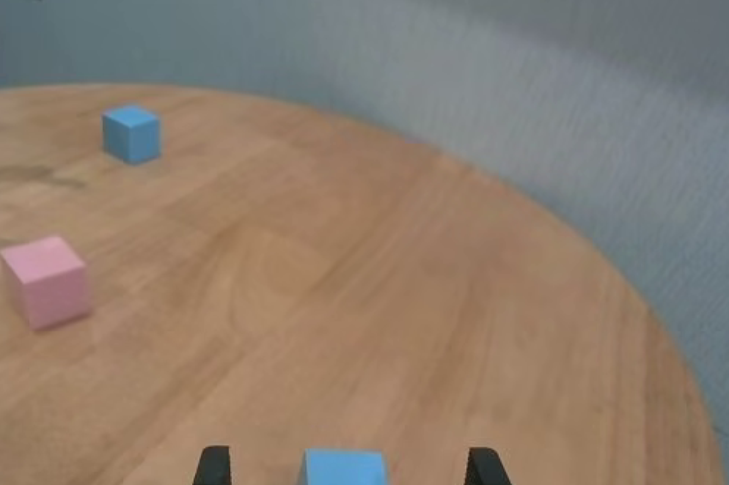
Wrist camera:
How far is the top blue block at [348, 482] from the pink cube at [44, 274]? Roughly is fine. 7 inches
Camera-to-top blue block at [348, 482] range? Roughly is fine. 8 inches
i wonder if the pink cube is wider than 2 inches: nope
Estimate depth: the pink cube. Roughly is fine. 11 inches
